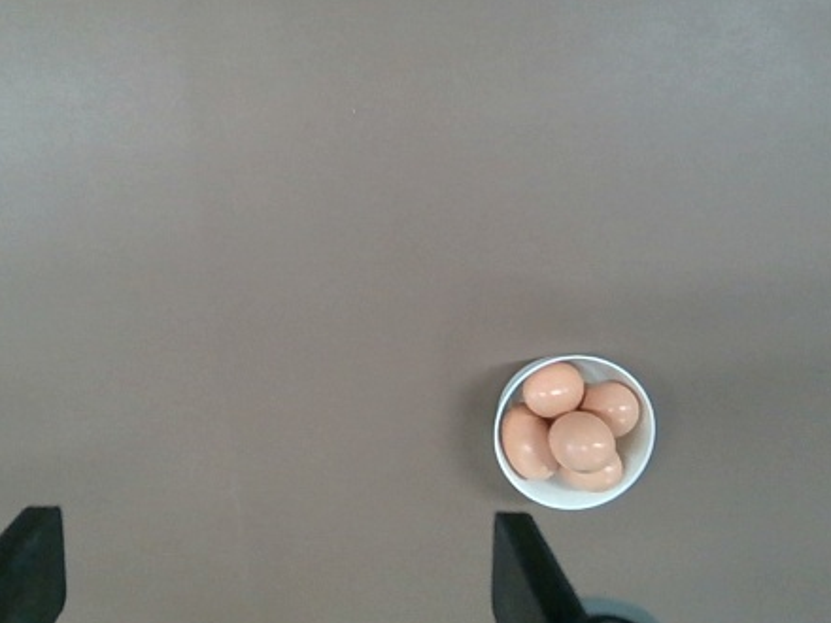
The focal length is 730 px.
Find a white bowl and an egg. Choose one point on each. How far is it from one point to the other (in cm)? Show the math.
White bowl: at (558, 495), depth ≈ 54.1 cm
Egg: at (524, 433), depth ≈ 54.0 cm
Difference across the image ≈ 5.4 cm
Depth difference = 54.1 - 54.0 = 0.1 cm
Total distance = √(difference across the image² + depth difference²) = √(5.4² + 0.1²) = 5.4 cm
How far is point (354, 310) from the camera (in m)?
0.574
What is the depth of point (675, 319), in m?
0.568
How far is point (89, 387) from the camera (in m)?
0.588
